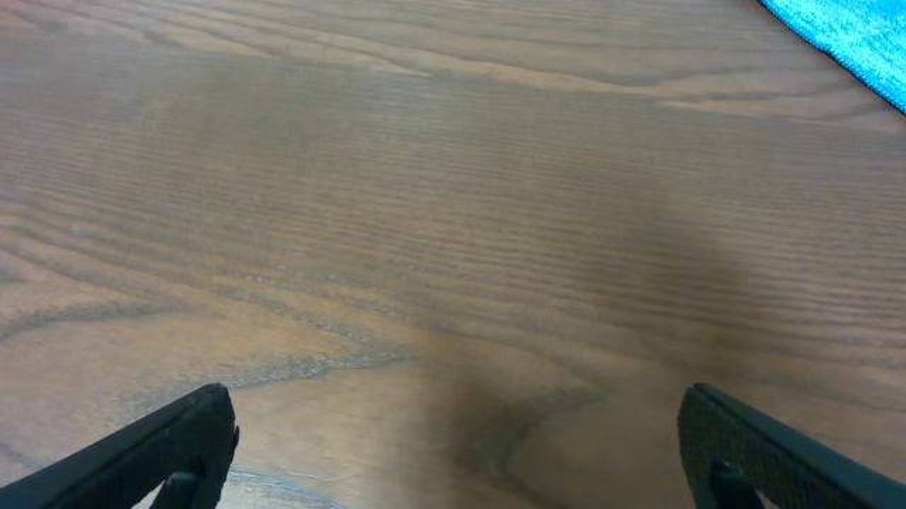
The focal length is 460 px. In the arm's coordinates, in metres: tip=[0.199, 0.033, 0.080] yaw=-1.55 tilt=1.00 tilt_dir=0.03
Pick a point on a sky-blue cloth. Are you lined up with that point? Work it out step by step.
Sky-blue cloth: pixel (854, 28)
Going straight down, the gripper lands at: (453, 478)
Offset right in the image ≈ 0.264 m
Offset up in the image ≈ 0.265 m
Image right, in the arm's axes = (cos(yaw), sin(yaw)) = (cos(-1.55), sin(-1.55)) = (0.021, -1.000)
Image up, in the arm's axes = (-sin(yaw), cos(yaw)) = (1.000, 0.021)
Move = offset right × image right + offset up × image up = 0.264 × (0.021, -1.000) + 0.265 × (1.000, 0.021) = (0.271, -0.258) m
New position = tip + move = (0.199, 0.033) + (0.271, -0.258) = (0.470, -0.225) m
Distance to move = √(0.271² + (-0.258)²) = 0.374 m
Lined up (within 0.02 m)? 0.374 ≥ 0.02, so no
